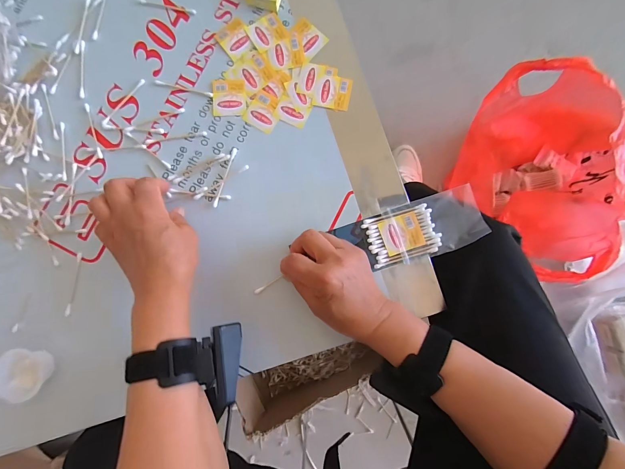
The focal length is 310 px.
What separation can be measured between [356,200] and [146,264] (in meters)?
0.227

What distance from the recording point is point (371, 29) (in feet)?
2.934

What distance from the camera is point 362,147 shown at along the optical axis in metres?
0.366

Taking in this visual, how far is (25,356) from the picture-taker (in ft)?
1.085

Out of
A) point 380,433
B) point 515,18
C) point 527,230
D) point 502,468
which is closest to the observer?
point 502,468

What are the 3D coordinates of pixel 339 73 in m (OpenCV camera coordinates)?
(0.032, -0.193, 0.373)

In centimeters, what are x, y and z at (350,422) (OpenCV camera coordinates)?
(9.3, 45.7, 76.9)

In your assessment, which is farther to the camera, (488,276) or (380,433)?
(380,433)

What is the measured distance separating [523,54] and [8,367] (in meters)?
1.280

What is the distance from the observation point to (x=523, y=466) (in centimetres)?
24.0

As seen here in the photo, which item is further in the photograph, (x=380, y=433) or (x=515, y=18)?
(x=515, y=18)

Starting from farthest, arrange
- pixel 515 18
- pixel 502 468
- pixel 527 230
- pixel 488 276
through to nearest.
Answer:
pixel 515 18 > pixel 527 230 > pixel 488 276 > pixel 502 468

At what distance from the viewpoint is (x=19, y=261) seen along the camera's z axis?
1.186 feet

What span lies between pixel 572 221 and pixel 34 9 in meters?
0.918

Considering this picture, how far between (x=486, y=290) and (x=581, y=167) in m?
0.659

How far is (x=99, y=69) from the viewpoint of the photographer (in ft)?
1.242

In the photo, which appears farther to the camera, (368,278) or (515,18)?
(515,18)

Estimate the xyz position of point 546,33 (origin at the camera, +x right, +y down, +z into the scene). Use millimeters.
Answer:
(641, -550, 857)

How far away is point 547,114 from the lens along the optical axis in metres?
0.702

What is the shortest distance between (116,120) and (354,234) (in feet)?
1.042

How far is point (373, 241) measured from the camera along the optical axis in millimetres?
354

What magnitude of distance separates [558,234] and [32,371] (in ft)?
2.791

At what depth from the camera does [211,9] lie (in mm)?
382
